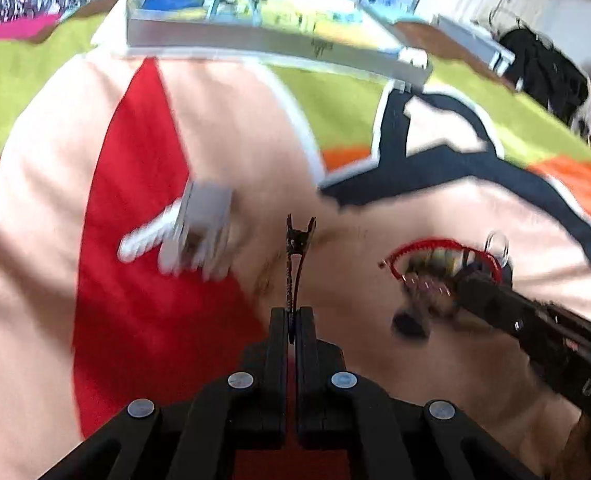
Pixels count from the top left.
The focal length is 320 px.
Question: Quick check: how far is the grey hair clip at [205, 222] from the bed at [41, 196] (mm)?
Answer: Approximately 126 mm.

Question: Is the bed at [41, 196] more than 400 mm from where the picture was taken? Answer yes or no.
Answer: No

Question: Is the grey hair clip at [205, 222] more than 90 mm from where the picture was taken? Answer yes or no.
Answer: Yes

